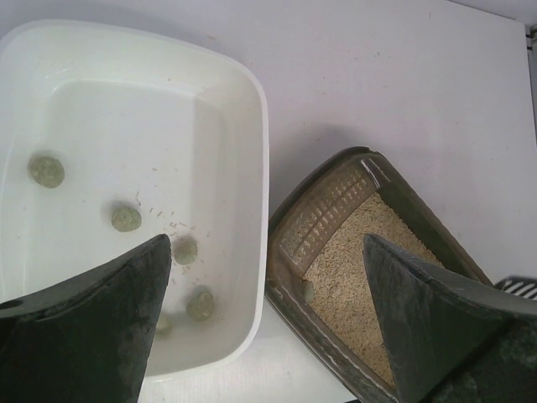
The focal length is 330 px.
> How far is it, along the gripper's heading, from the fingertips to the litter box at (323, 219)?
16.7 centimetres
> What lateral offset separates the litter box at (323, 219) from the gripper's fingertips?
right: 6.9 centimetres
